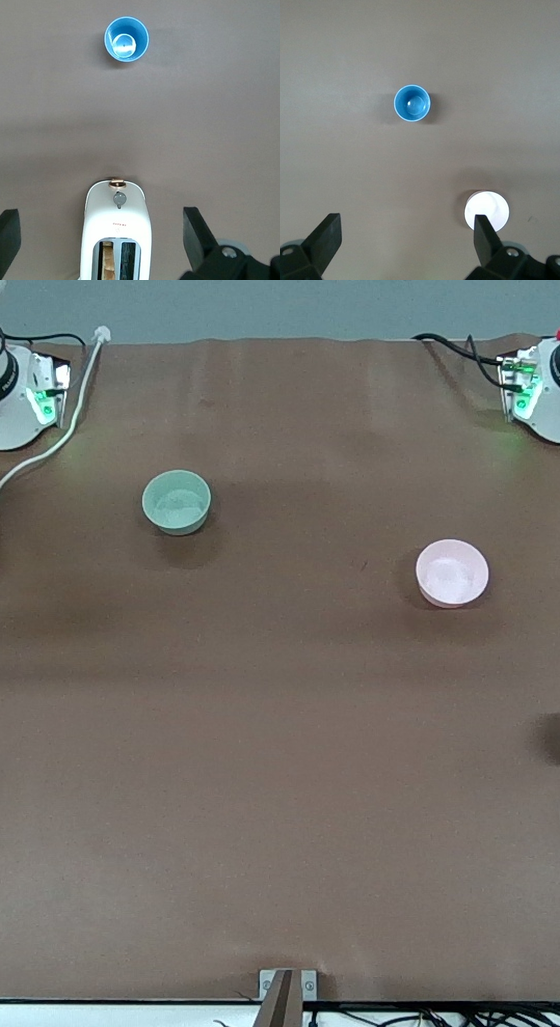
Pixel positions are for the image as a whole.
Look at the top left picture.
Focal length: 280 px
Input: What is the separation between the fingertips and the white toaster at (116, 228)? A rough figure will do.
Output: 36 centimeters.
